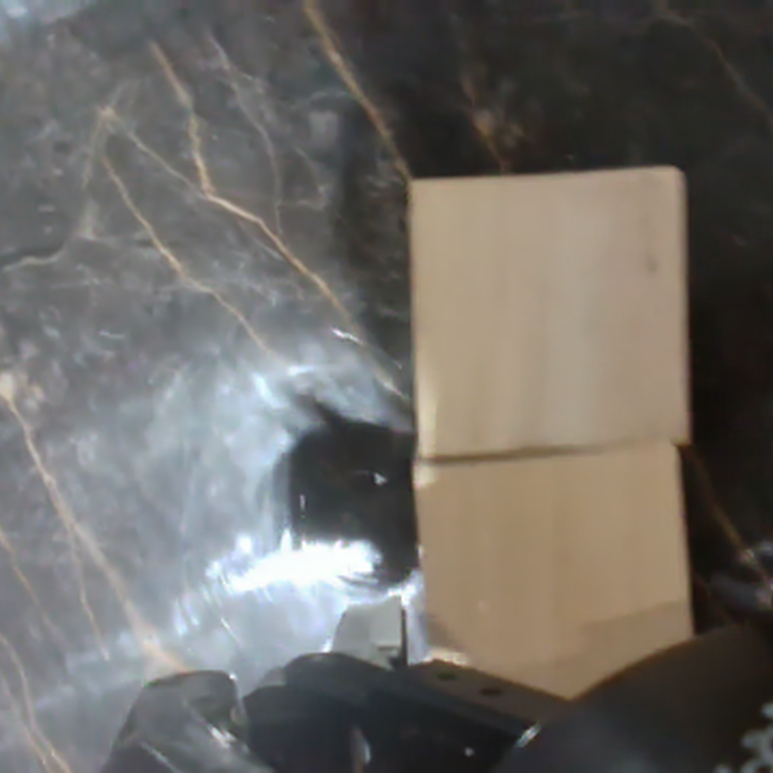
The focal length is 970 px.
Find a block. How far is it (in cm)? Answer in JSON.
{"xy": [546, 250], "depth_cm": 20.8}
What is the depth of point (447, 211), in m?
0.21
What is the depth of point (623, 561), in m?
0.21
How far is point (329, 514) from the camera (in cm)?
26.8
